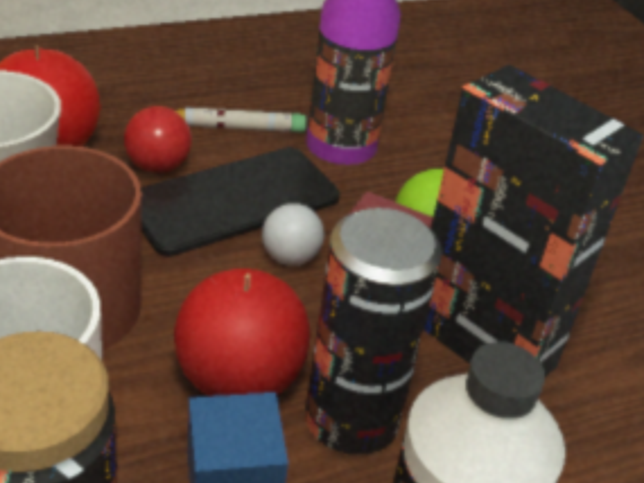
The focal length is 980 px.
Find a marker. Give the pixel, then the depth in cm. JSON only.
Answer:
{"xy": [245, 120], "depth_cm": 74.4}

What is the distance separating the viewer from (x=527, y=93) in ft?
1.65

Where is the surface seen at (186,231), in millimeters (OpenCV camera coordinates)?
(-89, -7, 643)

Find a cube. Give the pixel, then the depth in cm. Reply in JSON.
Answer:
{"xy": [236, 459], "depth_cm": 46.8}

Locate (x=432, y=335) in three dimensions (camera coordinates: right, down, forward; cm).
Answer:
(6.8, 5.7, 60.4)

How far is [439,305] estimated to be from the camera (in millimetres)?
588

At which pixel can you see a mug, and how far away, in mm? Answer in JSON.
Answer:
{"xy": [50, 213], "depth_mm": 595}

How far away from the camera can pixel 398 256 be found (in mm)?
453

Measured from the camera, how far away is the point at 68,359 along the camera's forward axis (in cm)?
36.5

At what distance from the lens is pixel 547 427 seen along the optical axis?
0.42 m

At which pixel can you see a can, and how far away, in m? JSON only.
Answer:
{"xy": [369, 328], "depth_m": 0.465}

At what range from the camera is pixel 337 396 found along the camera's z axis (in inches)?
19.72

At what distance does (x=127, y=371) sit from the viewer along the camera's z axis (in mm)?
558

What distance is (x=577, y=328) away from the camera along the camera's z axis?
24.63 inches
